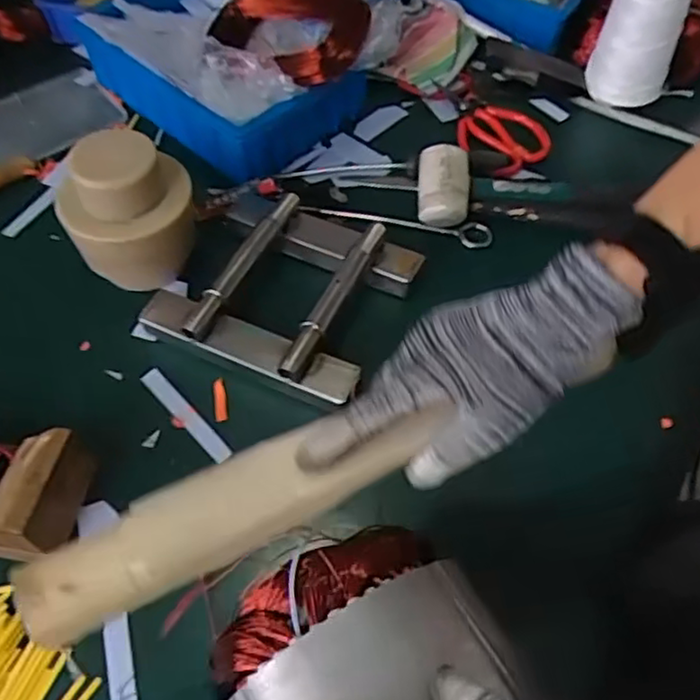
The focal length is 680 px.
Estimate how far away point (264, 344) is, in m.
0.59
